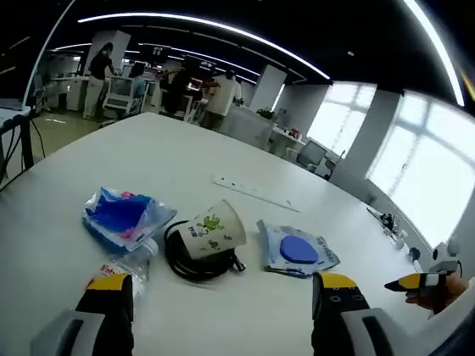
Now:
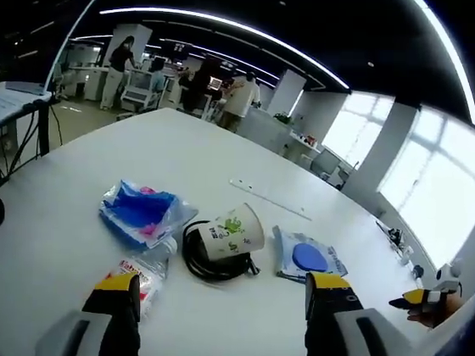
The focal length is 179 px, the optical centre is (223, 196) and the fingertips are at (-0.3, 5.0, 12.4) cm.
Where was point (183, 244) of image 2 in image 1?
[165, 245]
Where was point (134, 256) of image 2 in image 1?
[115, 260]
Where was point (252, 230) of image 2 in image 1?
[232, 226]
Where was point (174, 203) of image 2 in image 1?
[150, 205]
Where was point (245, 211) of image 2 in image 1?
[224, 207]
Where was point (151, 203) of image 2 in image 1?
[131, 208]
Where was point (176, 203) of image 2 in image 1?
[152, 204]
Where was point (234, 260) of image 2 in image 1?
[218, 258]
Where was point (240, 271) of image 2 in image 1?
[225, 268]
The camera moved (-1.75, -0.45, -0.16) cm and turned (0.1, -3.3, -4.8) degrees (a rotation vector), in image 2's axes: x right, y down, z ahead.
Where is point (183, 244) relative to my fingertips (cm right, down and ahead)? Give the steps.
In image 1: (165, 245)
Lens distortion: too large to triangulate
Depth ≈ 24.9 cm
Right of the camera ≈ -5.7 cm
Down from the camera ≈ 6.9 cm
From the fingertips = (right, down, depth) - fingertips = (-5.7, 6.9, 24.9) - (-0.3, 5.0, 12.4) = (-5.4, 1.9, 12.5) cm
Between the fingers? no
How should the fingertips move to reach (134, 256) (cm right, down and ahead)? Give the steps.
In image 1: (115, 260)
Lens distortion: too large to triangulate
Depth ≈ 16.2 cm
Right of the camera ≈ -9.2 cm
Down from the camera ≈ 6.2 cm
From the fingertips = (right, down, depth) - fingertips = (-9.2, 6.2, 16.2) - (-0.3, 5.0, 12.4) = (-8.9, 1.2, 3.8) cm
Between the fingers? no
